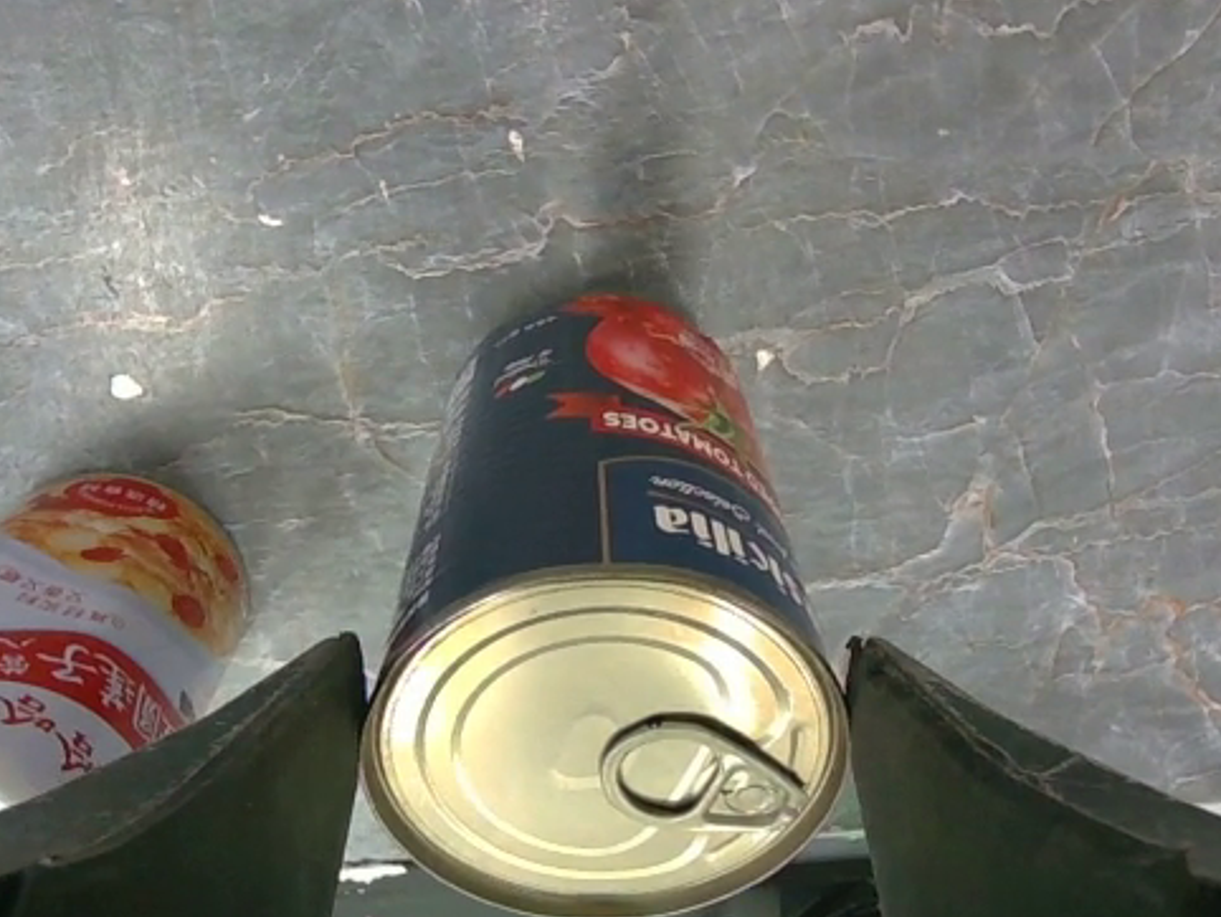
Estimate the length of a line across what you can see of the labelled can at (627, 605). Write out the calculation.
Actual size ≈ 6.7 cm
Opposite edges: (378, 687), (792, 552)
Apparent size = √((792 - 378)² + (687 - 552)²) = 435 px
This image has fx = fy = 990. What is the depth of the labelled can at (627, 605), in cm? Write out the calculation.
Distance from the camera = focal length · actual size / apparent size = 990 · 6.7 / 435 = 15.2 cm
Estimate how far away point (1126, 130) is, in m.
0.24
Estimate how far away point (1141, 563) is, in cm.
28.8
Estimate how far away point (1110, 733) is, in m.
0.31
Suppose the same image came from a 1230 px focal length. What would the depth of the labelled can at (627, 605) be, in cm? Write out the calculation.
Distance from the camera = focal length · actual size / apparent size = 1230 · 6.7 / 435 = 18.9 cm
